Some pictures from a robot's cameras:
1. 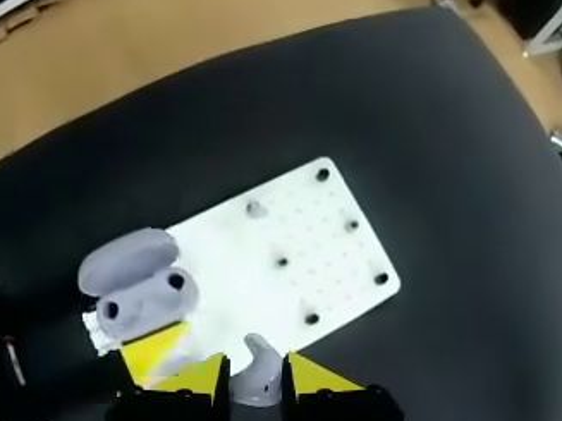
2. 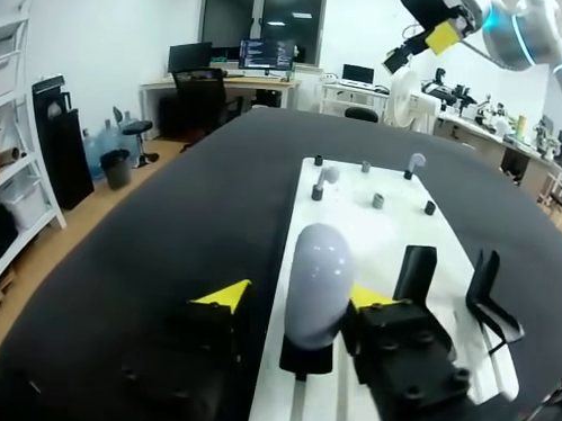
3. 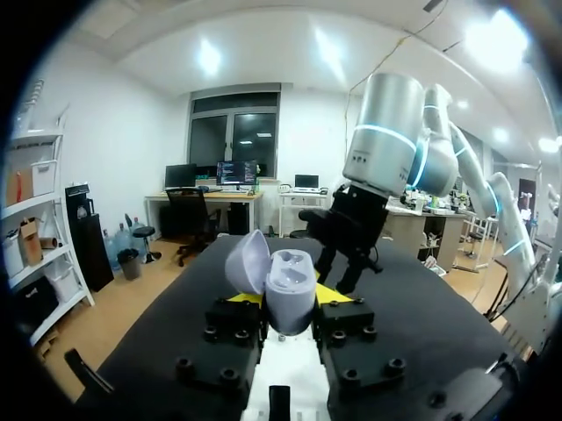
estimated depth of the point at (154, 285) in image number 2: 13.6 cm
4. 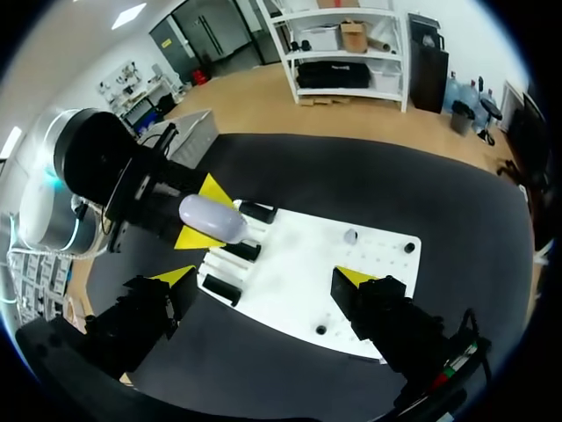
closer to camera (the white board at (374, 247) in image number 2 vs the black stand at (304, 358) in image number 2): the black stand
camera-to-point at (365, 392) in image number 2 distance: 8.1 cm
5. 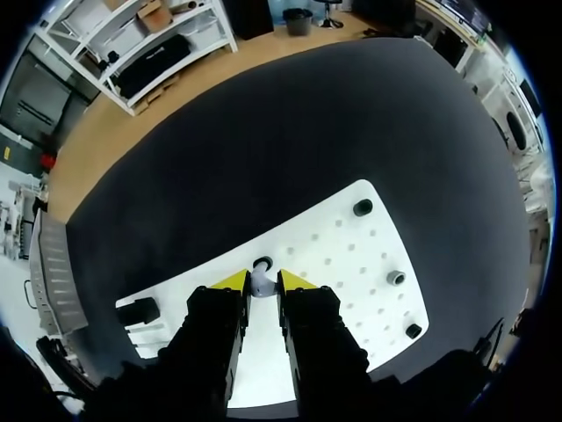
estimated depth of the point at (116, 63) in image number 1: 128.4 cm
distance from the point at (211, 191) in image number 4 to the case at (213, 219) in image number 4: 3.6 cm
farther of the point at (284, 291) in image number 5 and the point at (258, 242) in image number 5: the point at (258, 242) in image number 5
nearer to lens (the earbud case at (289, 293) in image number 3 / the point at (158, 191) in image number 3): the earbud case at (289, 293) in image number 3
